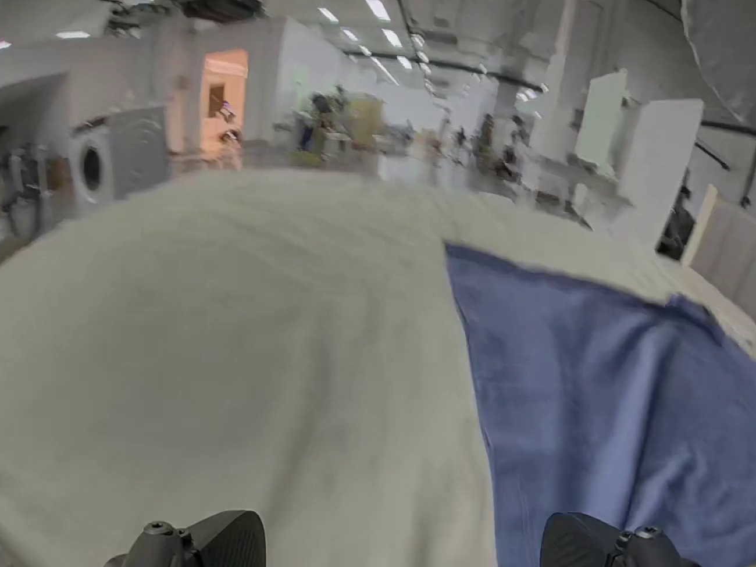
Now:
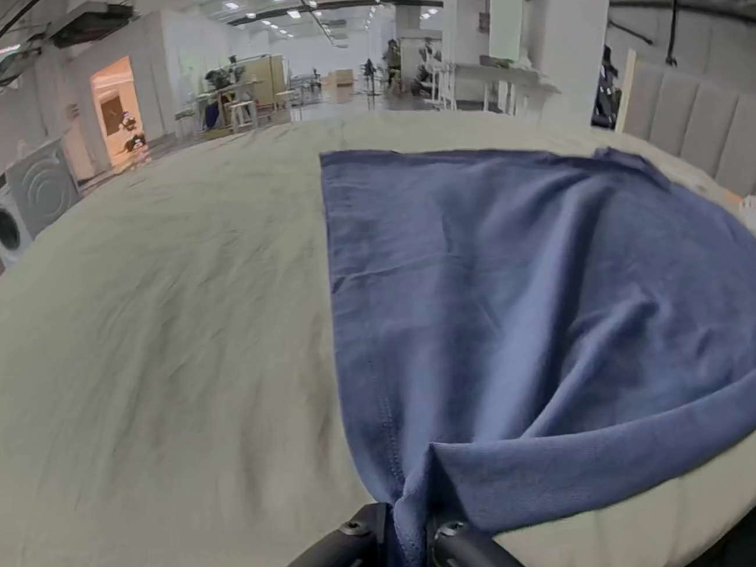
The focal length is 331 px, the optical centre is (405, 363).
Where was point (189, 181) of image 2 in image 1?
[309, 213]
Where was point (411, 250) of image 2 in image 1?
[535, 375]
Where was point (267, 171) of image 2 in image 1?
[392, 237]
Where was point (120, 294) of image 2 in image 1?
[254, 315]
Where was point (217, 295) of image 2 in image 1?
[370, 363]
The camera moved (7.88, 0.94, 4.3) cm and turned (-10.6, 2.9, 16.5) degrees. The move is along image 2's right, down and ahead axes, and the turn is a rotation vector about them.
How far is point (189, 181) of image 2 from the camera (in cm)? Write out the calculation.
In image 1: (309, 213)
Lens distortion: too large to triangulate
Estimated depth ≈ 39.2 cm
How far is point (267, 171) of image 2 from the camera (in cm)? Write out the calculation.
In image 1: (392, 237)
Lens distortion: too large to triangulate
Estimated depth ≈ 36.5 cm
